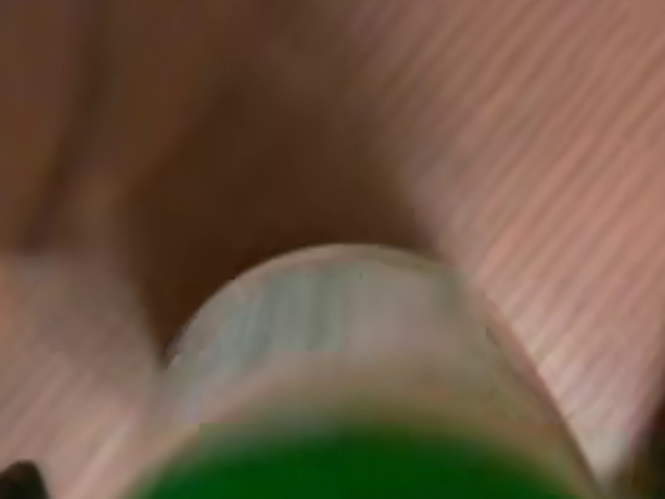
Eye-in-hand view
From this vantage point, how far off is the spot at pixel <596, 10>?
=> 14.1cm.
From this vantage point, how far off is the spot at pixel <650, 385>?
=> 16.0cm.
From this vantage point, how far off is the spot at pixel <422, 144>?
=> 14.1cm.
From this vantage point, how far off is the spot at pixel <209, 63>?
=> 13.3cm.
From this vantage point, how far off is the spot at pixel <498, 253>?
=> 14.8cm.
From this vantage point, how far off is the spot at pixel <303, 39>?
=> 13.4cm.
